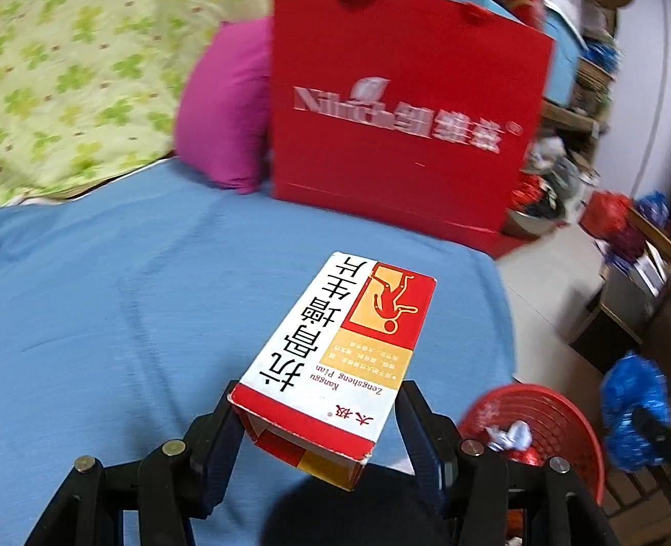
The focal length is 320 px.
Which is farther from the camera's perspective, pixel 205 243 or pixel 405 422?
pixel 205 243

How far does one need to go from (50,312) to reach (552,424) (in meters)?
0.72

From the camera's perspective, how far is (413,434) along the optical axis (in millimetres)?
88

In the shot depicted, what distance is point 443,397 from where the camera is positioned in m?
0.28

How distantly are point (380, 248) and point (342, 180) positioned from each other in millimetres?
107

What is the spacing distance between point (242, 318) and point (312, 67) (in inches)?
11.77

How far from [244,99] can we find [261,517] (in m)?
0.54

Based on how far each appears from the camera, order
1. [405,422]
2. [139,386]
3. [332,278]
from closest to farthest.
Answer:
[405,422] < [332,278] < [139,386]

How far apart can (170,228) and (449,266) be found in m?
0.40

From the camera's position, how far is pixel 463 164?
345mm

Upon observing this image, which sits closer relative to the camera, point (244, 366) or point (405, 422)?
point (405, 422)

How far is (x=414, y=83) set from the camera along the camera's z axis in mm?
287

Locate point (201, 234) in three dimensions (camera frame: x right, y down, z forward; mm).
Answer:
(-184, -57, 406)

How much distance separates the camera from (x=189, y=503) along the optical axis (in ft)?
0.18

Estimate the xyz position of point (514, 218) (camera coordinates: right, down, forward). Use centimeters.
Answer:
(76.2, -24.8, 117.0)

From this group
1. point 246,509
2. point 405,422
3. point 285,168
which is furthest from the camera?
point 285,168

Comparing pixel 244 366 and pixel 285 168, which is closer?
pixel 244 366

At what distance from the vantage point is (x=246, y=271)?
0.36 meters

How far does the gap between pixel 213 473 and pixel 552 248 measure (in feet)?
5.33

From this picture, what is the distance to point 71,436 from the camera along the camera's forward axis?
7.18 inches

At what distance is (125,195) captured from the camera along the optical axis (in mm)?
533

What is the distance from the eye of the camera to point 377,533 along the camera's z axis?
0.493 ft

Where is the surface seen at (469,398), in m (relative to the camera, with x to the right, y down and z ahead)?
(0.152, 0.136, 0.307)
